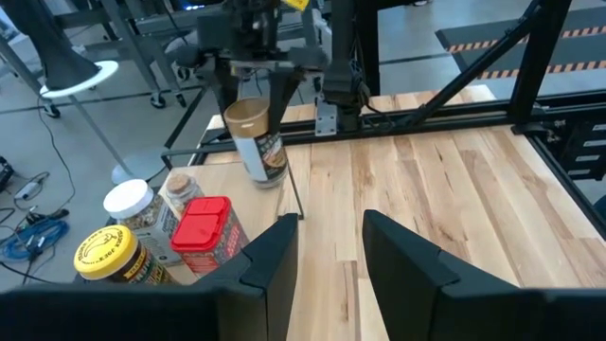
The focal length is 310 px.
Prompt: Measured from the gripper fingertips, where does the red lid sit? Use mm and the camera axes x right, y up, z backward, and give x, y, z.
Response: (-112, -40, -177)

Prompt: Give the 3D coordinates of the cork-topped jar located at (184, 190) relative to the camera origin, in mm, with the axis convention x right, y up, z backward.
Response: (-151, -21, -382)

